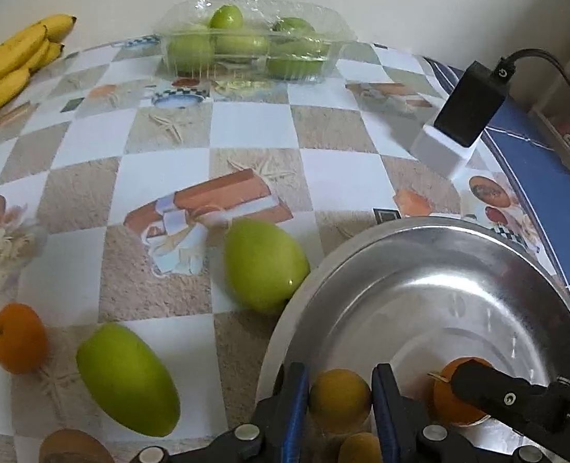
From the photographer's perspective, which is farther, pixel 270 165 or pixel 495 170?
pixel 495 170

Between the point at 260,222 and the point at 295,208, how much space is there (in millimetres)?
48

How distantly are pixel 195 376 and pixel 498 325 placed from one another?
0.624 feet

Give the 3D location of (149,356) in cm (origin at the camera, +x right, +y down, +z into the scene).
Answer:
(-5.9, 4.9, 11.8)

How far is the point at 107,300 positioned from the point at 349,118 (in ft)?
0.774

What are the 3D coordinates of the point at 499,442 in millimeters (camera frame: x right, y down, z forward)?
(126, 123, 127)

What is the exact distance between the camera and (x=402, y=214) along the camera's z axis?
213 mm

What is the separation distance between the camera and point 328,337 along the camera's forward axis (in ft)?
0.487

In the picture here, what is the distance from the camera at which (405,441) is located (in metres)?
0.066

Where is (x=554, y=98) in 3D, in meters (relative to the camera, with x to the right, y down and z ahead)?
(0.485, -0.289, 0.409)

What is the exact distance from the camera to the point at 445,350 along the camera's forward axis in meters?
0.159

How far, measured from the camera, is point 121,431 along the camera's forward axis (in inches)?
4.61

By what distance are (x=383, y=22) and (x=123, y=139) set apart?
37.5cm

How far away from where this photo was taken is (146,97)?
0.254 metres

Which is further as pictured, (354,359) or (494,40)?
(494,40)

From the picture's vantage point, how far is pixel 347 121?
26.7 centimetres

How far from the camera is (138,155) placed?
211 millimetres

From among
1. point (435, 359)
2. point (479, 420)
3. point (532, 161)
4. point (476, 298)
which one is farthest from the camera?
point (532, 161)

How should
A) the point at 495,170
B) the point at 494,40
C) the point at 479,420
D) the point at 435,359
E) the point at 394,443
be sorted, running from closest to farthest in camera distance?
the point at 394,443
the point at 479,420
the point at 435,359
the point at 495,170
the point at 494,40

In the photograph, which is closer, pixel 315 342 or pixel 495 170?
pixel 315 342

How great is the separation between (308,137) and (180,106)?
0.112m

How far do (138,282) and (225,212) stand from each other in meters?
0.066

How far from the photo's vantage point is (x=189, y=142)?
22.4cm
